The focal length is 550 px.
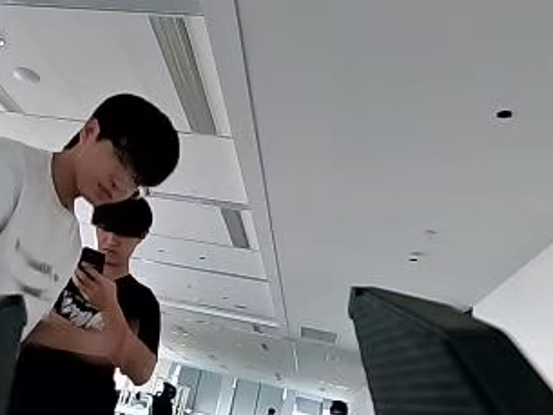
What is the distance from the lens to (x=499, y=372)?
6.9cm

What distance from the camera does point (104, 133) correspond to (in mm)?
1041

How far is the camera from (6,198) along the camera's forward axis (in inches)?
37.55

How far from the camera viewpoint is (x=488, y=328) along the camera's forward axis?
0.076 metres

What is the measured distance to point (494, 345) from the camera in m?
0.074
